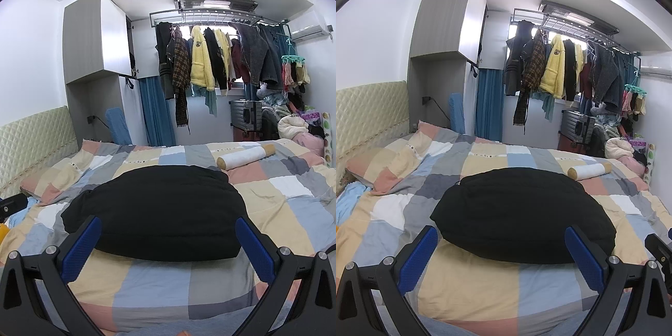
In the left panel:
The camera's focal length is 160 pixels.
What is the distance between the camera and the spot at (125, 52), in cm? 152.5 cm
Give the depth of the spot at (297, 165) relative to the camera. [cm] 65.8 cm
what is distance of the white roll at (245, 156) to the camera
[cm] 75.1 cm
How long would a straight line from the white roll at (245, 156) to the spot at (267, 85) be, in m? 1.313 m
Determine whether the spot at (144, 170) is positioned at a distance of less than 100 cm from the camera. Yes
